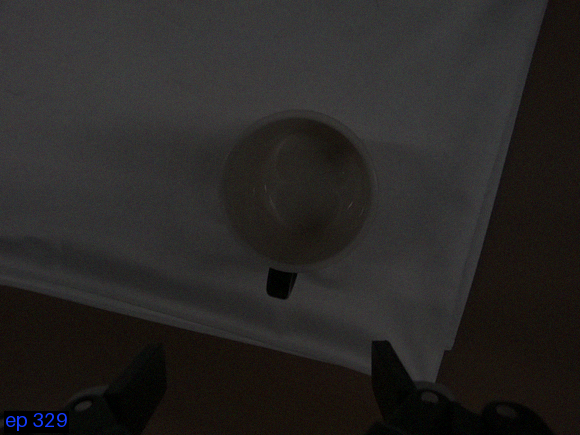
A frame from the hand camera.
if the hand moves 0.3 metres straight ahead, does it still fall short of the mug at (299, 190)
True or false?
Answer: false
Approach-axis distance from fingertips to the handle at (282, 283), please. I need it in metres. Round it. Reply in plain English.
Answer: Estimated 0.08 metres.
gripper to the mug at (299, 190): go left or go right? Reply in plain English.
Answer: Pretty sure it's right.
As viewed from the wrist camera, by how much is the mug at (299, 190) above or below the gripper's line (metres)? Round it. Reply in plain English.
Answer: Move 0.07 metres up.
